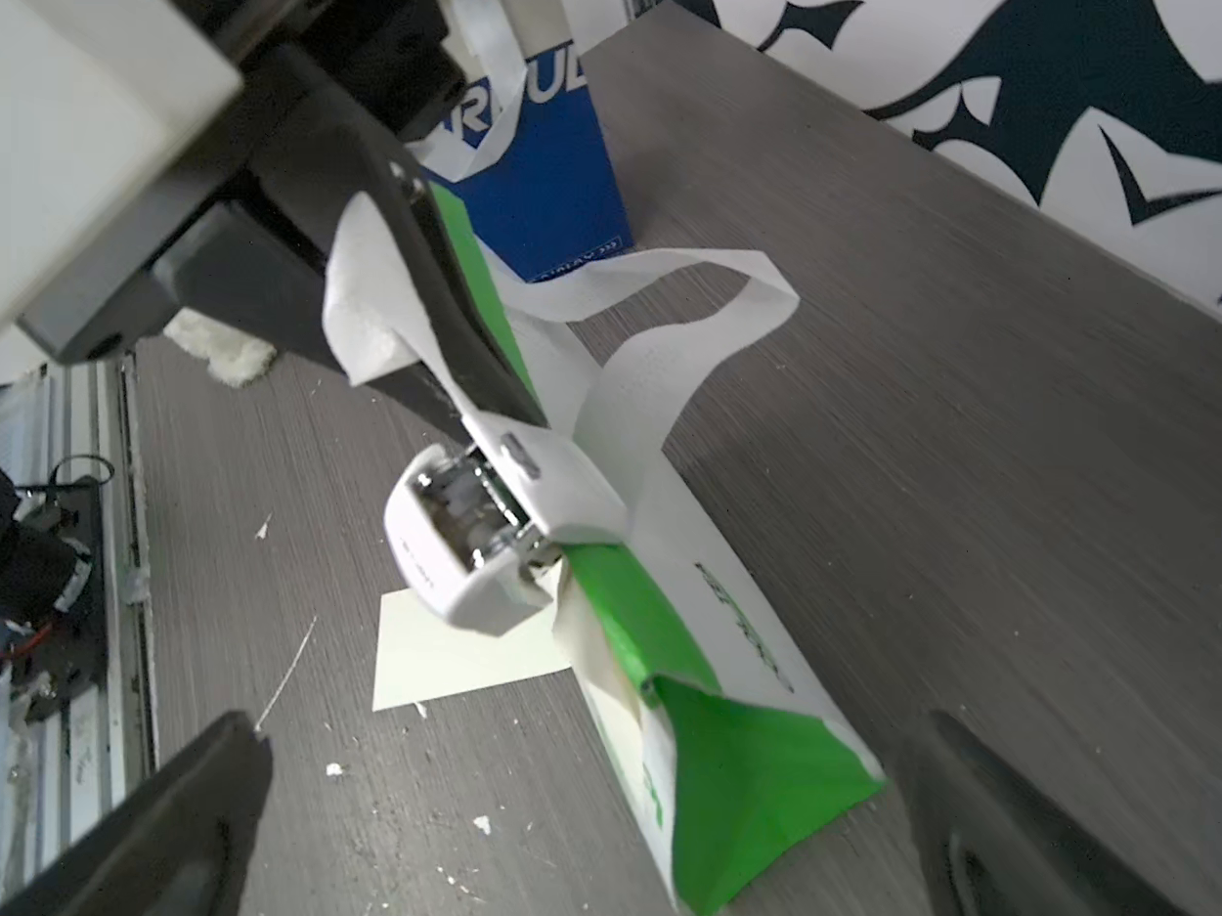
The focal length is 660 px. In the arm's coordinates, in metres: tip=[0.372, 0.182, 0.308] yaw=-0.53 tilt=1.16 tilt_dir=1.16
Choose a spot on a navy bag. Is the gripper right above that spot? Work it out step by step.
Navy bag: at (541, 195)
Where the gripper would land: (758, 881)
Error right in the image ≈ -0.099 m
Error up in the image ≈ 0.379 m
Image right, in the arm's axes = (cos(yaw), sin(yaw)) = (cos(-0.53), sin(-0.53)) = (0.863, -0.506)
Image up, in the arm's axes = (-sin(yaw), cos(yaw)) = (0.506, 0.863)
Move = error right × image right + error up × image up = -0.099 × (0.863, -0.506) + 0.379 × (0.506, 0.863) = (0.106, 0.377) m
Target = tip + move = (0.372, 0.182) + (0.106, 0.377) = (0.478, 0.559) m
Distance to move = √(0.106² + 0.377²) = 0.392 m
Lined up (within 0.02 m)? 0.392 ≥ 0.02, so no
